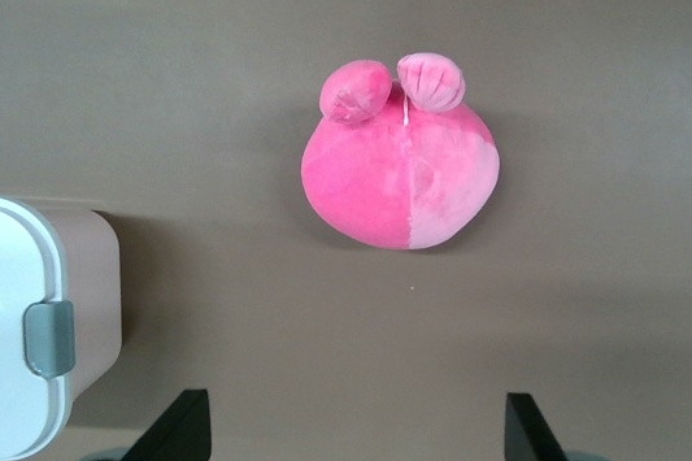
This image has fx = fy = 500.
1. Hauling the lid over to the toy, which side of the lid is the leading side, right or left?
Right.
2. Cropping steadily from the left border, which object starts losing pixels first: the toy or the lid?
The lid.
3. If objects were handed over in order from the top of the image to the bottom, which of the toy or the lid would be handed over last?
The lid.
